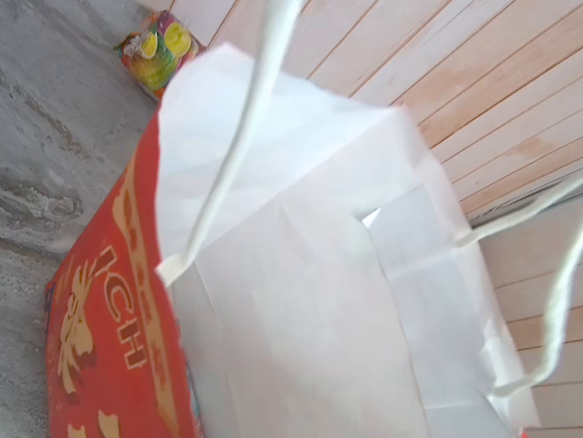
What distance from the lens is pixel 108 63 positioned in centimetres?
42.4

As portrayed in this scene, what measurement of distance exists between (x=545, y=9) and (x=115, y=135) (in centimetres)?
55.5

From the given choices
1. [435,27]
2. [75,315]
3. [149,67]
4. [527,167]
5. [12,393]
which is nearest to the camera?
[75,315]

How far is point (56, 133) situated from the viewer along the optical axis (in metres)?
0.35

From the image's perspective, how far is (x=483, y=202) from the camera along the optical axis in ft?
2.94

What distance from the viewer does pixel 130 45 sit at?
1.287 ft

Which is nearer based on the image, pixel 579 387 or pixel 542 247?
pixel 579 387

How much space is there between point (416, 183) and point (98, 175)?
0.30m

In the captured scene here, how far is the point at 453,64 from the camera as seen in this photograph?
61.1 cm

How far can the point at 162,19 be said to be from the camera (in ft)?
1.39

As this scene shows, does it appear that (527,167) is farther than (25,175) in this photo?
Yes

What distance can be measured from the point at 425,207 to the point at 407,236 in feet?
0.06

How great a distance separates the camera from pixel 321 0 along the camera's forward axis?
20.35 inches

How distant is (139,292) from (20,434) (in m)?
0.23

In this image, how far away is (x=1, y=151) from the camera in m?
0.31

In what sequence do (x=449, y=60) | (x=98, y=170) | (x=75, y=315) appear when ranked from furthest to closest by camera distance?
(x=449, y=60) > (x=98, y=170) > (x=75, y=315)

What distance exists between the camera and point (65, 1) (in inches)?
16.43

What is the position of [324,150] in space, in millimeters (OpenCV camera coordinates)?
(16, -33, 213)

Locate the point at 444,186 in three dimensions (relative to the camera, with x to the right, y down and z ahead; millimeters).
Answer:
(75, -14, 206)

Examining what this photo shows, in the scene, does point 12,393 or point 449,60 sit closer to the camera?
point 12,393

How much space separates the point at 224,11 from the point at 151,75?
0.16 meters

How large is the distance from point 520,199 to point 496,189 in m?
0.07

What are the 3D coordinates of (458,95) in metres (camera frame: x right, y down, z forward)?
(0.256, -0.176, 0.658)
